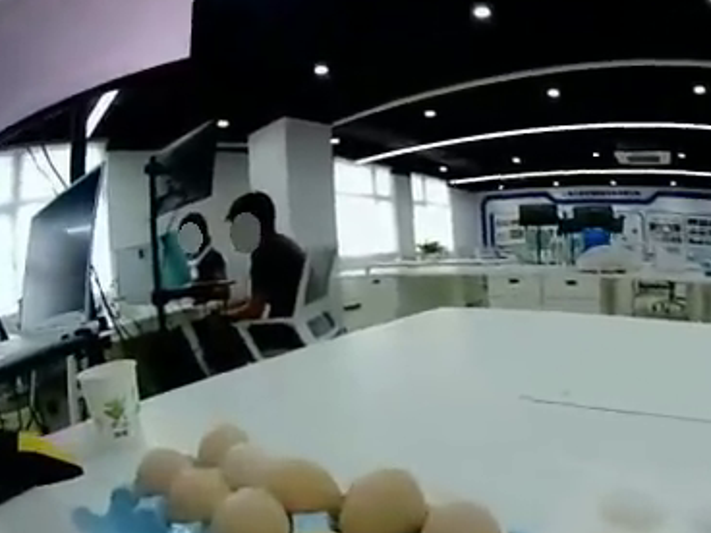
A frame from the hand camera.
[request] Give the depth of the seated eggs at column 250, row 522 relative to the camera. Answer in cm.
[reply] Along the camera's viewing axis, the seated eggs at column 250, row 522 is 14.9 cm out.
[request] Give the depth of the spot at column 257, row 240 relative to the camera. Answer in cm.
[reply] Along the camera's viewing axis, the spot at column 257, row 240 is 198.2 cm out.
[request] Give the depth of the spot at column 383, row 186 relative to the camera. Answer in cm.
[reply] Along the camera's viewing axis, the spot at column 383, row 186 is 618.2 cm out.
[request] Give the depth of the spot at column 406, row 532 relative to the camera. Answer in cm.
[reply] Along the camera's viewing axis, the spot at column 406, row 532 is 14.9 cm out.
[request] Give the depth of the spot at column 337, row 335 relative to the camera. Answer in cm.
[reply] Along the camera's viewing axis, the spot at column 337, row 335 is 227.8 cm out.
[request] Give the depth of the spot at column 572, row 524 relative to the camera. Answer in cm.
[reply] Along the camera's viewing axis, the spot at column 572, row 524 is 14.3 cm out.
